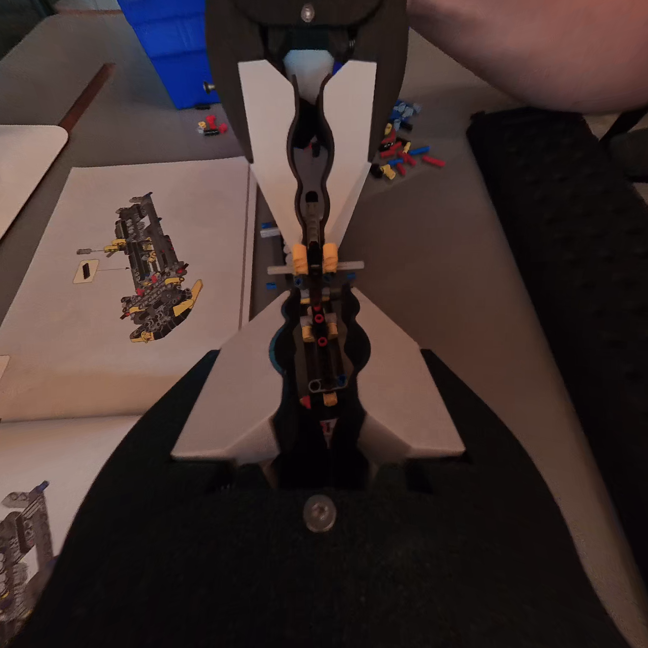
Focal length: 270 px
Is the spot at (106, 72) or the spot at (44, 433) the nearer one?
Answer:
The spot at (44, 433)
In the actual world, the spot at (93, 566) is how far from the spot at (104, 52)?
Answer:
Approx. 616 mm
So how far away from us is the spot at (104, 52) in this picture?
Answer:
Approx. 390 mm
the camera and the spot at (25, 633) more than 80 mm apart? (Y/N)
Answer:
N
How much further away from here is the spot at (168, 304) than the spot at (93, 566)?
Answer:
Approx. 169 mm
